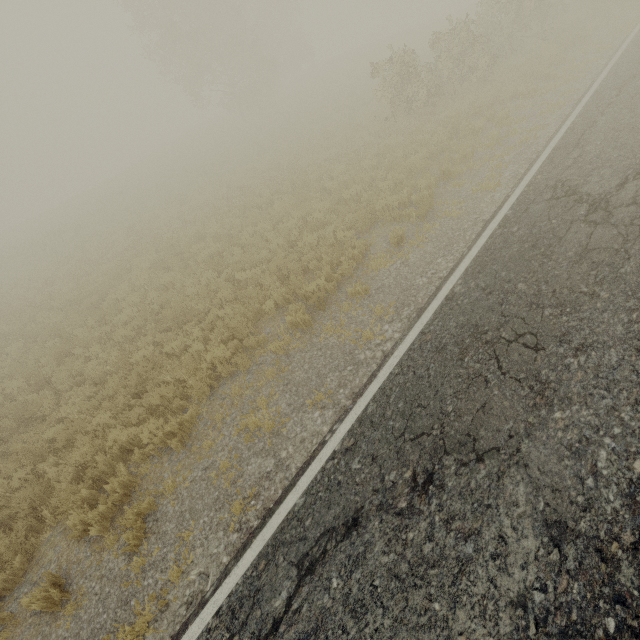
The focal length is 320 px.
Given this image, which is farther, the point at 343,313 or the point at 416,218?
the point at 416,218

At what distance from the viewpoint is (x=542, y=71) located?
12945 mm

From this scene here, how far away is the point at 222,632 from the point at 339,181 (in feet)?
41.5

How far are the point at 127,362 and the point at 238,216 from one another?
27.0 feet

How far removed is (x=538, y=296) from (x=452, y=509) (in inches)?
147

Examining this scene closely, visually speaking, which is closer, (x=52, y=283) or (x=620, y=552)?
(x=620, y=552)

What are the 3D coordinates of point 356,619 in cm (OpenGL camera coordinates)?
(38, -312, -334)

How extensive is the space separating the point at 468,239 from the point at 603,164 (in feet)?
11.3

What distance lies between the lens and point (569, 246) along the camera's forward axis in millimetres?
5891

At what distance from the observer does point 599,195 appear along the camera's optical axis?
21.6 feet

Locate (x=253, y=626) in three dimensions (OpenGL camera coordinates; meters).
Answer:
(-0.75, -3.48, -3.63)

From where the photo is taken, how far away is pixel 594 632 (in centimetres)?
272

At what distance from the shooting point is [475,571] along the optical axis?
325 cm

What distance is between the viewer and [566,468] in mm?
3580

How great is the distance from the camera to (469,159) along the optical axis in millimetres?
10031

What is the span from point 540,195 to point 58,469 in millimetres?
12190

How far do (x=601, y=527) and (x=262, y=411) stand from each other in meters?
4.81

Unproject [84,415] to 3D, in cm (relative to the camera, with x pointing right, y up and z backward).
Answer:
(-561, -227, -762)

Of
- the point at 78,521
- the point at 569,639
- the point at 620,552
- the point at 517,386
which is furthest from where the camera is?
the point at 78,521

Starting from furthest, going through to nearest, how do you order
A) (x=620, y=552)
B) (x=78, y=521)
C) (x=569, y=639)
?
(x=78, y=521) > (x=620, y=552) > (x=569, y=639)

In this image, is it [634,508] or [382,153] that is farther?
[382,153]
